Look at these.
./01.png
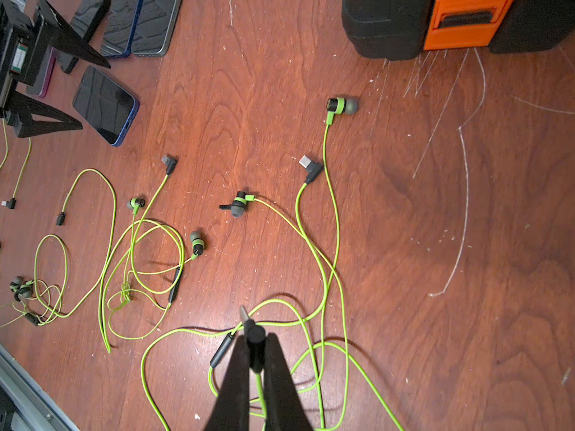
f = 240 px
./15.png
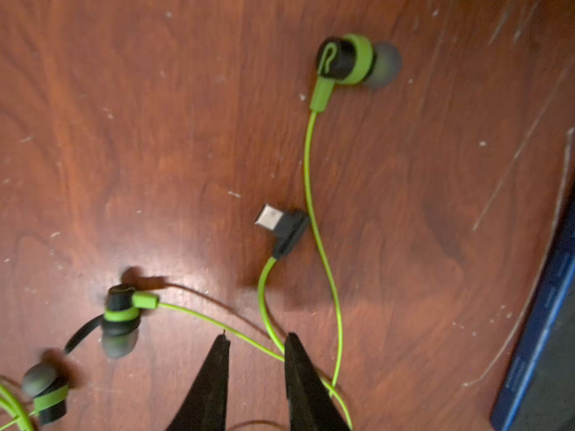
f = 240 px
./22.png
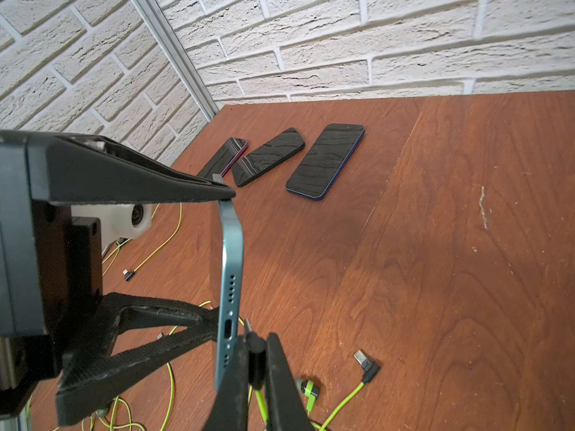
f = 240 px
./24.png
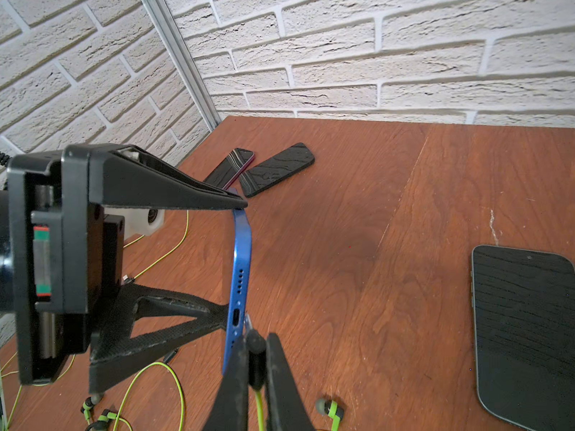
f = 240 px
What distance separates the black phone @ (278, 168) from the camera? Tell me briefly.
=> 46.4 cm from the camera.
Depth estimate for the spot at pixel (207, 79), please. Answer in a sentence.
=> I'd estimate 64.1 cm.
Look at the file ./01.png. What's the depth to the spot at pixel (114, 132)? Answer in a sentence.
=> The depth is 30.9 cm.
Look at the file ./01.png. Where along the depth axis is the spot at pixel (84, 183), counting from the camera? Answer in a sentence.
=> It's about 32.7 cm away.
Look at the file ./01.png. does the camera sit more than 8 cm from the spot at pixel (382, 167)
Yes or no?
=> Yes.
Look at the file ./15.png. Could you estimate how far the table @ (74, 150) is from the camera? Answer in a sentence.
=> It's roughly 7.9 cm from the lens.
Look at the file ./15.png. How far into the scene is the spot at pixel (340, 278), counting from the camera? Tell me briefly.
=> Around 10.7 cm.
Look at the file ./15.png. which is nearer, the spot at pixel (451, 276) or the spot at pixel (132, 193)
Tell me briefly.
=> The spot at pixel (132, 193).
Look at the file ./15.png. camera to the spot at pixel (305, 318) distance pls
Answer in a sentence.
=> The depth is 11.1 cm.
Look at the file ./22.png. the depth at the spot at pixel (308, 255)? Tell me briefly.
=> 31.5 cm or so.
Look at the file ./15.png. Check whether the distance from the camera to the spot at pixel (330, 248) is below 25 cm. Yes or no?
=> Yes.
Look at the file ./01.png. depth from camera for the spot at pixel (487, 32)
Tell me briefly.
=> About 15.7 cm from the camera.
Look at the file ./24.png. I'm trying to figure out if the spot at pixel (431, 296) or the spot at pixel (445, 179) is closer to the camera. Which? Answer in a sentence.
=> The nearer one is the spot at pixel (431, 296).
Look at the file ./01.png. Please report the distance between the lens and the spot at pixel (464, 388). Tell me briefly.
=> 17.0 cm, roughly.
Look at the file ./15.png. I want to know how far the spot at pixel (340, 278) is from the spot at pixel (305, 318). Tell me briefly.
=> Roughly 2.3 cm in a straight line.
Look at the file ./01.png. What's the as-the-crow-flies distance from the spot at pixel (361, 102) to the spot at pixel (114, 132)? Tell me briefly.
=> Just about 31.9 cm.
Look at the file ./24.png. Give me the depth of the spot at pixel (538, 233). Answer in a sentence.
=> The camera is 28.8 cm from the spot at pixel (538, 233).
